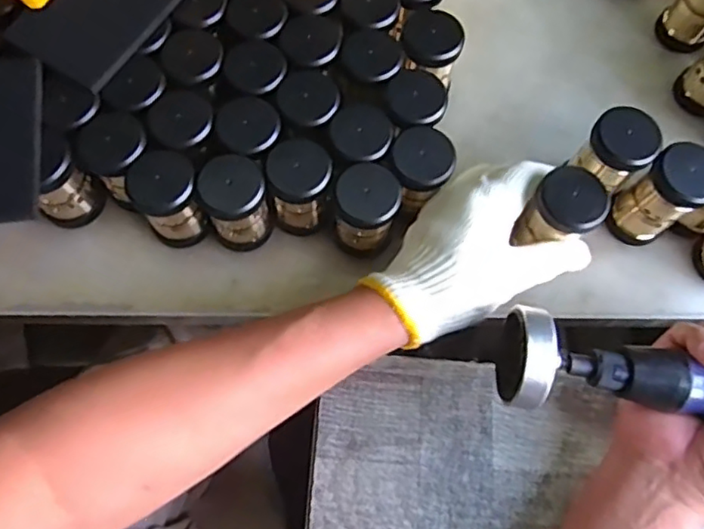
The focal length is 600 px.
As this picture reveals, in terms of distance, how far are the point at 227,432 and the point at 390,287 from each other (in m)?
0.132

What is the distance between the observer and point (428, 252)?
0.396 meters

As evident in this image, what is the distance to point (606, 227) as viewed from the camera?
480mm

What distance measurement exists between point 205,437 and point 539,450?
0.228m

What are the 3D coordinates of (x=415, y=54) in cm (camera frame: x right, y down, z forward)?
(4.8, -15.8, 44.7)

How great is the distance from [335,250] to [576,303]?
190mm

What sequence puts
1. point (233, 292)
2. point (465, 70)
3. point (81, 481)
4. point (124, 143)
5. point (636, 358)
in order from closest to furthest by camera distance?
point (81, 481) → point (636, 358) → point (124, 143) → point (233, 292) → point (465, 70)

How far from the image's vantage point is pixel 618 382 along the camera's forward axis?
14.55 inches

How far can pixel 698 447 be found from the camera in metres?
0.364

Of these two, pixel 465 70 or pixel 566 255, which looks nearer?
pixel 566 255

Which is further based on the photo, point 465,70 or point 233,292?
point 465,70

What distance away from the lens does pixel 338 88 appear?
0.427 m

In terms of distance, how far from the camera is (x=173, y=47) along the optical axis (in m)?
0.434

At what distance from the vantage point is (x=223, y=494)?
571 mm

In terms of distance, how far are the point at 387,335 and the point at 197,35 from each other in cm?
25.7

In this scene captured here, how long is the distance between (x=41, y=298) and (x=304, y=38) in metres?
0.276

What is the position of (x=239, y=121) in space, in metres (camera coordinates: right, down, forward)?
(-0.078, -0.100, 0.417)

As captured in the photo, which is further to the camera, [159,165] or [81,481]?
[159,165]

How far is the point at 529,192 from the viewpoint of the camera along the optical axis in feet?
1.327

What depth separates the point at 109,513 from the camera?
1.094 ft

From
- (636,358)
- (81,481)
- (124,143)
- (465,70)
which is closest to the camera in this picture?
(81,481)

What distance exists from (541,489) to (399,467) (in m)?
0.098

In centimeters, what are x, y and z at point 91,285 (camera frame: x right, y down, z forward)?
(-19.5, 1.5, 45.7)
